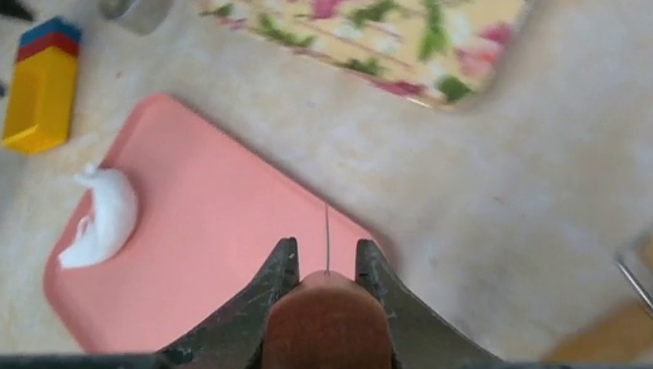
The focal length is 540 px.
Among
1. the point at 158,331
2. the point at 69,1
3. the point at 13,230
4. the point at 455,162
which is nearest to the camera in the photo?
the point at 455,162

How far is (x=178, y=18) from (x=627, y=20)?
391 mm

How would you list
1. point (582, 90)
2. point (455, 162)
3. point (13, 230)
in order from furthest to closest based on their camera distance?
point (13, 230)
point (455, 162)
point (582, 90)

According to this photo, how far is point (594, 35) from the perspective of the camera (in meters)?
0.322

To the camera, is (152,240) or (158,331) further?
(152,240)

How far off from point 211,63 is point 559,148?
0.309 meters

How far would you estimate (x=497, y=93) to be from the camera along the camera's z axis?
0.345 meters

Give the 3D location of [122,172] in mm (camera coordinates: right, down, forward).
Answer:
(-188, -11, 509)

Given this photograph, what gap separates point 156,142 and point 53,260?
0.157 m

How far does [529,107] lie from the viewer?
1.093ft

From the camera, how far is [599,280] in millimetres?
290

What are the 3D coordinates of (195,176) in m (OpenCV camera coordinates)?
(-0.110, -0.007, 0.461)

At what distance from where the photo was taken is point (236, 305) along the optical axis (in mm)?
99

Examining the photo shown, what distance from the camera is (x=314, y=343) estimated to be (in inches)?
3.11

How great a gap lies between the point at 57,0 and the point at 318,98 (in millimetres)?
419

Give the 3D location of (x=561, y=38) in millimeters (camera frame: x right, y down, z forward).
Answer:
(148, -92, 332)

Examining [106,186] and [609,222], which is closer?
[609,222]

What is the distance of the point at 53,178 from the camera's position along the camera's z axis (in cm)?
56.7

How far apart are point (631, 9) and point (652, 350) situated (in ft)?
0.643

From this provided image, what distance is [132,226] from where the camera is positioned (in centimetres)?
47.1

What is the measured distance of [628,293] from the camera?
28.2cm

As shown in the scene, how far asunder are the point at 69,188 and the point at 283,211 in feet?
0.866

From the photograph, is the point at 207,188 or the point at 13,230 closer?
the point at 207,188
